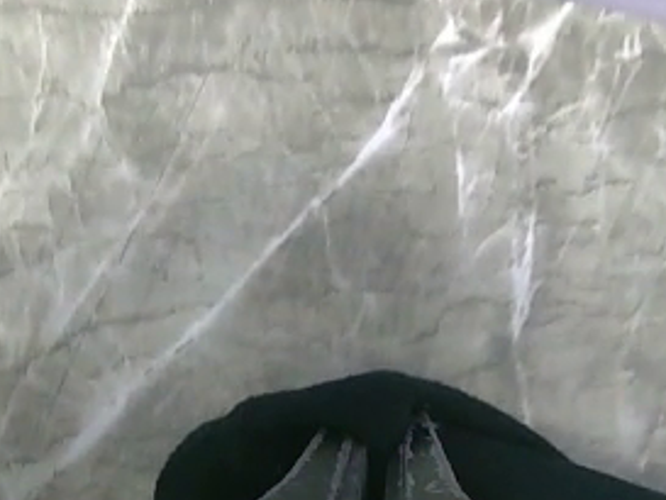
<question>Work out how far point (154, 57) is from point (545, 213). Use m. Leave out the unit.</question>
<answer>0.103</answer>
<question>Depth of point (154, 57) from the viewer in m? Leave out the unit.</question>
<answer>0.220</answer>
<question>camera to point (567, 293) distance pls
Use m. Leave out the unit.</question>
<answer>0.245</answer>
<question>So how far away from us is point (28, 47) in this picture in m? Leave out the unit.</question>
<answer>0.212</answer>
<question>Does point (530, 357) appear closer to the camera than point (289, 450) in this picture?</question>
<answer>no</answer>
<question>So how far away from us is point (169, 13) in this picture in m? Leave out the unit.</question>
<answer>0.221</answer>
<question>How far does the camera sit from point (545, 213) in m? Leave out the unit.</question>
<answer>0.245</answer>
